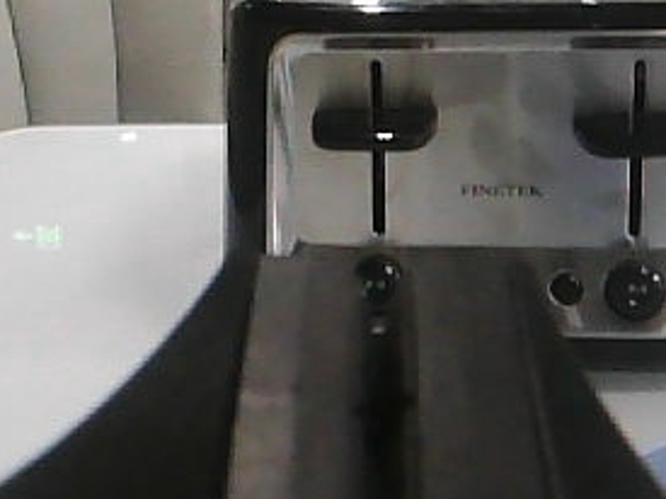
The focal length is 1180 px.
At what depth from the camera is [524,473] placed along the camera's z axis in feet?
0.280

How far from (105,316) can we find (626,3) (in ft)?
1.027

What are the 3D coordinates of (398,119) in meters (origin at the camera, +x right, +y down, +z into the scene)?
(0.029, -0.056, 0.516)

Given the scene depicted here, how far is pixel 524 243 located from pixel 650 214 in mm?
57

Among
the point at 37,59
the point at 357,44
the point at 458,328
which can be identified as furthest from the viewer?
the point at 37,59

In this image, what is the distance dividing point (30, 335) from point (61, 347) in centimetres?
2.3

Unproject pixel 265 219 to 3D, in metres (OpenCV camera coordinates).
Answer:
(-0.031, -0.014, 0.543)

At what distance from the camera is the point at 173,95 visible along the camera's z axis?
1652mm

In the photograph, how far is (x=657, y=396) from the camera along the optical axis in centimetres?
54.4

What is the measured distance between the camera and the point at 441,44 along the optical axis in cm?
50.5

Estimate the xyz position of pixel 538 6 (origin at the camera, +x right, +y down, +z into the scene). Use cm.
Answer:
(9.0, -10.5, 50.5)

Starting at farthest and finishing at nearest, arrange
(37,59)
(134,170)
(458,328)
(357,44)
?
(37,59) > (134,170) > (357,44) > (458,328)

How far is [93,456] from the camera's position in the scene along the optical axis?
85 mm

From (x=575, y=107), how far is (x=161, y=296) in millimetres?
261

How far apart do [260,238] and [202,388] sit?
1.488ft

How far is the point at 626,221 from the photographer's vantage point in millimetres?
527

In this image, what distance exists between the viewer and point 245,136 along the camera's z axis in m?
0.535

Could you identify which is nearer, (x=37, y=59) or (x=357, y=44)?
(x=357, y=44)

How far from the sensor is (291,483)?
85 millimetres

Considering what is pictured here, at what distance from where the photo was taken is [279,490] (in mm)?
84

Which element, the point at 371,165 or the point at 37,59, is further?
the point at 37,59
